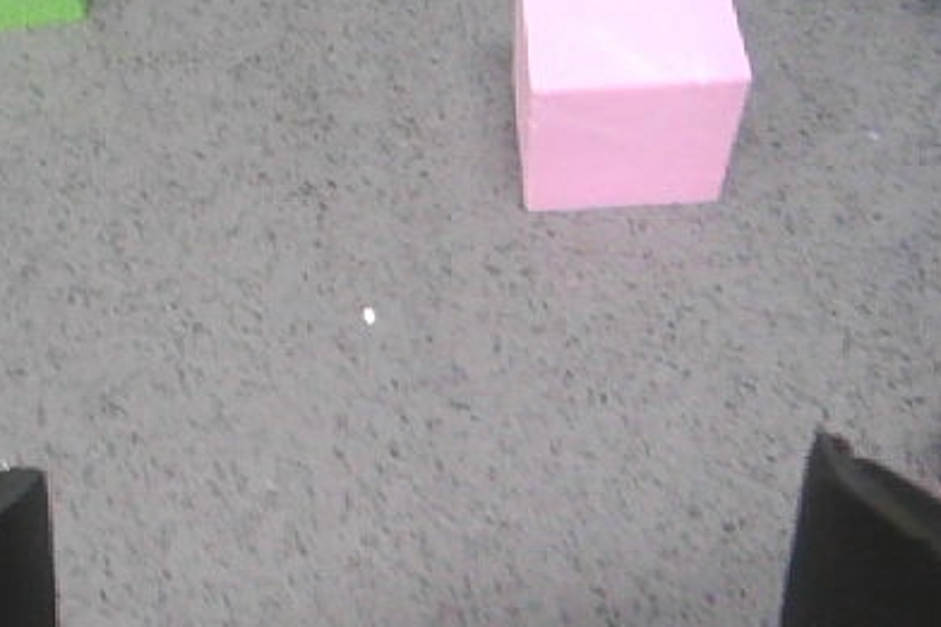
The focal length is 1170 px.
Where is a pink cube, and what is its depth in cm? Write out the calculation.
Position in the image: (630, 44)
Opposite edges: (517, 79), (749, 67)
Size in pixels = √((749 - 517)² + (79 - 67)²) = 232 px
Physical size ≈ 6.5 cm
Distance from the camera = focal length · physical size / size in pixels = 1170 · 6.5 / 232 = 32.8 cm
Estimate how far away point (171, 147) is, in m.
0.408
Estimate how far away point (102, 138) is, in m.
0.412
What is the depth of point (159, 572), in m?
0.322
